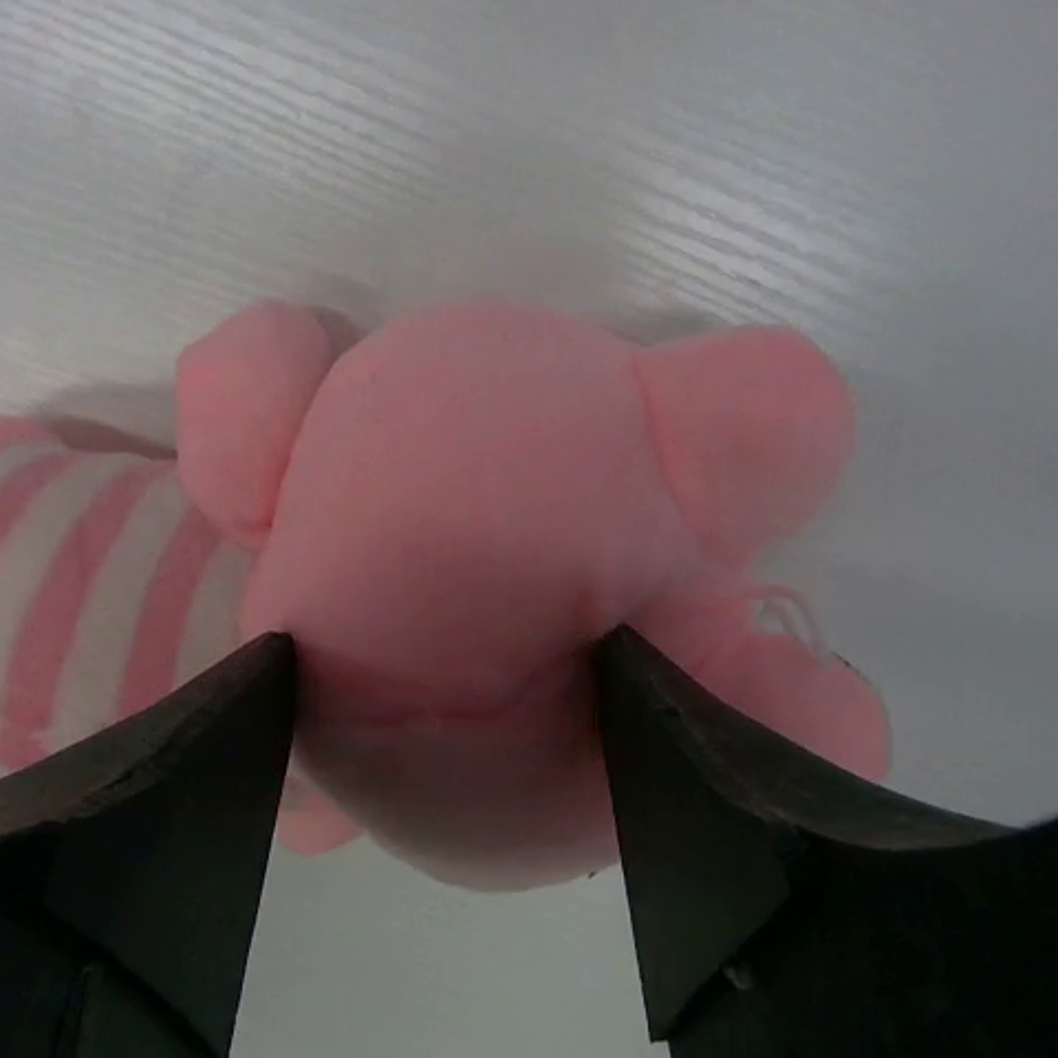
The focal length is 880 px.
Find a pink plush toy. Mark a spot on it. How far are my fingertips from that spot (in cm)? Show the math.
Where the fingertips would meet: pixel (445, 648), depth ≈ 14.9 cm
Pink plush toy: pixel (503, 483), depth ≈ 13.3 cm
Ahead = object depth - fingertip depth = 13.3 - 14.9 = -1.6 cm
Right of the fingertips ≈ 0.9 cm
Down from the fingertips ≈ -2.7 cm
Distance = √(ahead² + right² + down²) = √((-1.6)² + 0.9² + (-2.7)²) = 3.3 cm
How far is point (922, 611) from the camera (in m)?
0.20
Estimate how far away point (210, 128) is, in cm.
18.7
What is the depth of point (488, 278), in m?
0.19
